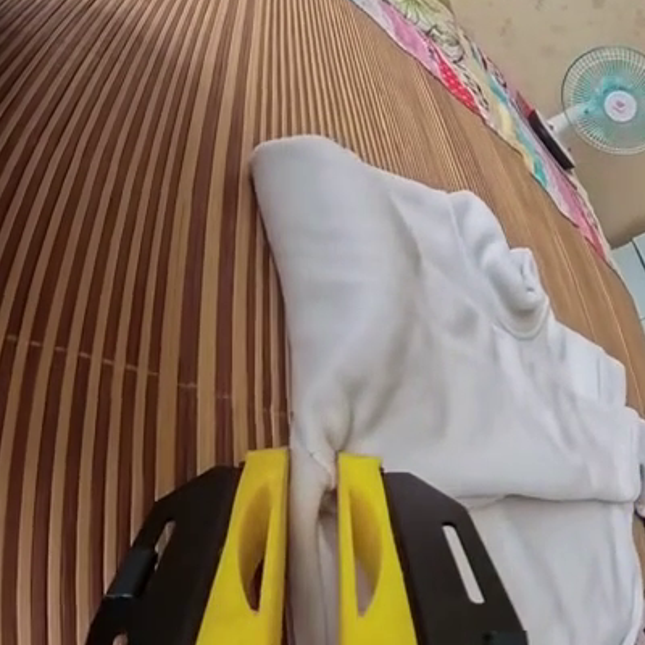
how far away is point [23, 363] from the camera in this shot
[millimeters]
128 mm
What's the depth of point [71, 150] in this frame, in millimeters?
184 mm
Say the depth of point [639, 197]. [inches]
82.2 in
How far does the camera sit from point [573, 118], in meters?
1.483 m
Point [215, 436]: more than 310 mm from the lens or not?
No
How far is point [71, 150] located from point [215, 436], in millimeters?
143 mm
